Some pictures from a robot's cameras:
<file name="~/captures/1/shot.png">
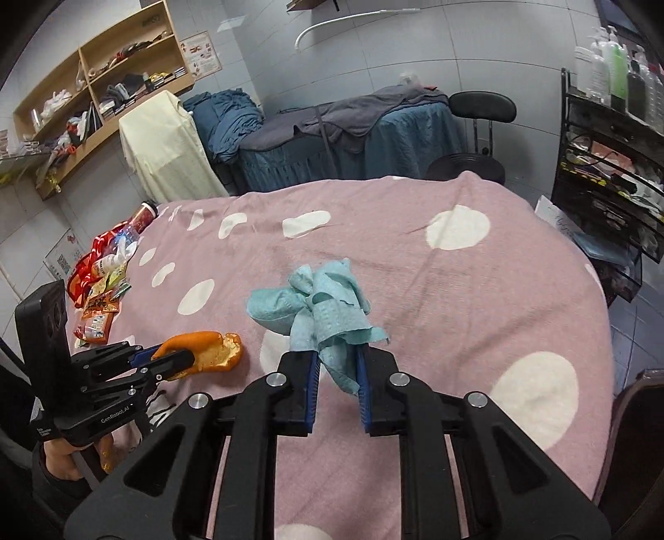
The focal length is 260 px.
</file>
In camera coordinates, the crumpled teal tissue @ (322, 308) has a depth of 9.8 cm.
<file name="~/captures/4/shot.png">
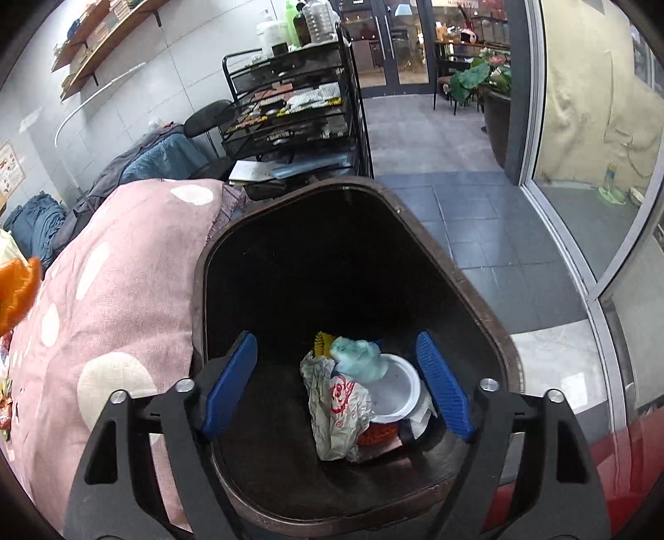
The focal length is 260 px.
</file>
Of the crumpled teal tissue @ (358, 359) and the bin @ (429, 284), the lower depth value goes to the bin.
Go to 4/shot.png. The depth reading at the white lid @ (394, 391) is 31.6 cm.
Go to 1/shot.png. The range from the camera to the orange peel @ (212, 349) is 19.2 cm.
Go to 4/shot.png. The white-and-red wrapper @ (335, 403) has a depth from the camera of 28.3 cm.
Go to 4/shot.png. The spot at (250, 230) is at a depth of 27.6 cm.
